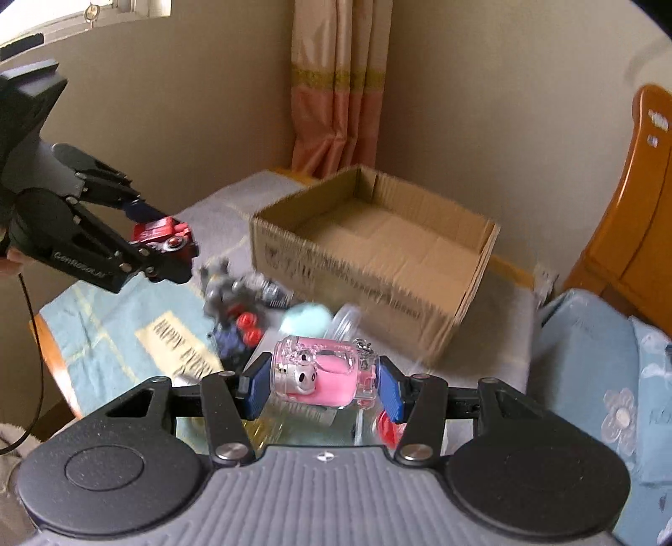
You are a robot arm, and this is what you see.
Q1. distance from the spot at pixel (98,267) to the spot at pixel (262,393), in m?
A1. Looks like 0.120 metres.

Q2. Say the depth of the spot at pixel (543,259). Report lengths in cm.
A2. Somewhere near 83.1 centimetres.

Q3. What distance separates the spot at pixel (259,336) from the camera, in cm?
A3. The camera is 29.1 centimetres from the spot at pixel (259,336).

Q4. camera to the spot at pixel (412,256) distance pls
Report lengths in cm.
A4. Estimated at 42.7 centimetres.

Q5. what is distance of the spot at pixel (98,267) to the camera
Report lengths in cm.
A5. Looks like 14.1 centimetres.

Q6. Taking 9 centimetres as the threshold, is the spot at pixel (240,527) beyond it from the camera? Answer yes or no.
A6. No

